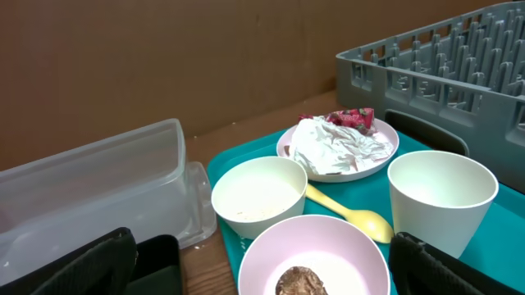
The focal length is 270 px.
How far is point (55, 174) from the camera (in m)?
0.417
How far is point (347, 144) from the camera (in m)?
0.404
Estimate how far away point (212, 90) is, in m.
0.598
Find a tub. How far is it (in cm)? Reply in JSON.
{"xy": [91, 192], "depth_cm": 44.5}
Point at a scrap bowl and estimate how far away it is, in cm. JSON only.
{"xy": [313, 258], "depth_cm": 26.1}
